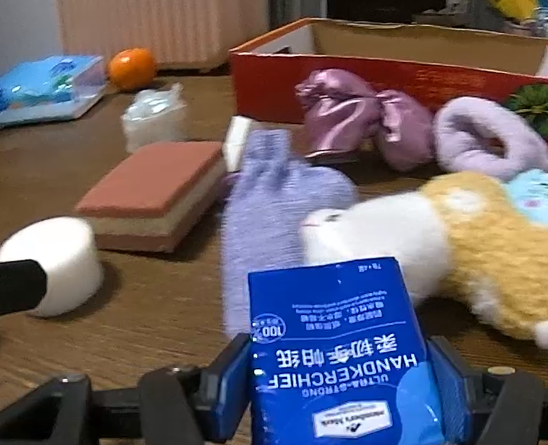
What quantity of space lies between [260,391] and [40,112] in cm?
54.4

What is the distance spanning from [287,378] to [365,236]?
0.333 ft

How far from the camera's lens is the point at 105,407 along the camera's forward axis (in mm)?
91

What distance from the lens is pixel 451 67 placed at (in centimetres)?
39.6

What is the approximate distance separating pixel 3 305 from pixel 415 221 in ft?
0.566

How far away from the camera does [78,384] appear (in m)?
0.088

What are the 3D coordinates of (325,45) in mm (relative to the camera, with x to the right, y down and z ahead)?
(65, -240, 656)

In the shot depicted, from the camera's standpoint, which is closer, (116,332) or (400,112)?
(116,332)

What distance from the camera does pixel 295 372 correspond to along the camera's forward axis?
0.409ft

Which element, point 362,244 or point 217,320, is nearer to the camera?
point 362,244

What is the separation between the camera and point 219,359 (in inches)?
4.67

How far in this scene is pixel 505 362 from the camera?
21.1cm

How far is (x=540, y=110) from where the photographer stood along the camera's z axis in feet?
1.258

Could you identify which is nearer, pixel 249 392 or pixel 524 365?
pixel 249 392

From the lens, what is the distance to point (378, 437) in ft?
0.350

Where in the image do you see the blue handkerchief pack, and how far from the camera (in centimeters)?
(345, 366), 12.4 centimeters

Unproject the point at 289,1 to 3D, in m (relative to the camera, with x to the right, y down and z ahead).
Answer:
(0.086, -1.783, 3.840)

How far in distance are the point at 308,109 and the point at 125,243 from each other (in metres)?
0.178

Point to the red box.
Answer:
(409, 76)
